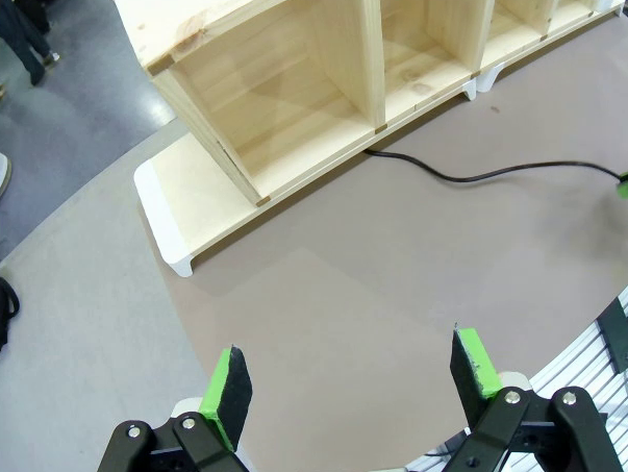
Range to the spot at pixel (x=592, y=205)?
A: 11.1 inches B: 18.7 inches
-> B
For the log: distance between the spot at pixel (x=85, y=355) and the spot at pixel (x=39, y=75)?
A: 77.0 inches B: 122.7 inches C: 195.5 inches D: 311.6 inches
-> A
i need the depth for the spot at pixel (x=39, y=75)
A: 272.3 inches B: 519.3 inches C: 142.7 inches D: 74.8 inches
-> D
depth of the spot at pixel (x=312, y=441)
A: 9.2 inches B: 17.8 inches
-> B
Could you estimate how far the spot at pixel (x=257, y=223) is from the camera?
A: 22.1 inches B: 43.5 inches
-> A
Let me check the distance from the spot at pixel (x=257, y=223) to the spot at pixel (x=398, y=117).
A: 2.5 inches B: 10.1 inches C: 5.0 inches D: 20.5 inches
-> B
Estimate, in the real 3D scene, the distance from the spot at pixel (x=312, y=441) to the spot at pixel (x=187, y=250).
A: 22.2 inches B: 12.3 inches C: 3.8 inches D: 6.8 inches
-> B
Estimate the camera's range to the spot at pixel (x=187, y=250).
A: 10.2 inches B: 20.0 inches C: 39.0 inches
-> B
